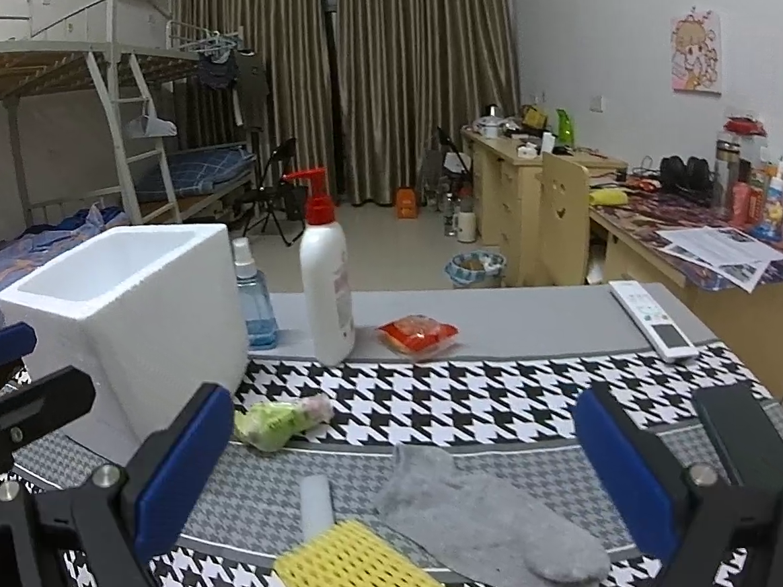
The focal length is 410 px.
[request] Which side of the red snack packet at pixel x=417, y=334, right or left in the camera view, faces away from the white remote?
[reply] Left.
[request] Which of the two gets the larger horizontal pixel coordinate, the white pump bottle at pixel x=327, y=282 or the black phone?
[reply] The black phone.
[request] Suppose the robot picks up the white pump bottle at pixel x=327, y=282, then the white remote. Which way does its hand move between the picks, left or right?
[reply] Right.
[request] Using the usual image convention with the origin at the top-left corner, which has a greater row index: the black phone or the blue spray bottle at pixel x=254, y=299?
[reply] The black phone.
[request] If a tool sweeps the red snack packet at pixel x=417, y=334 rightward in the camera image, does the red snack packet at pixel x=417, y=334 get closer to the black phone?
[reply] Yes.
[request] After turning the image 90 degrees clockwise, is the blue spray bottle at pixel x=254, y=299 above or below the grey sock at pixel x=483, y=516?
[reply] Above.
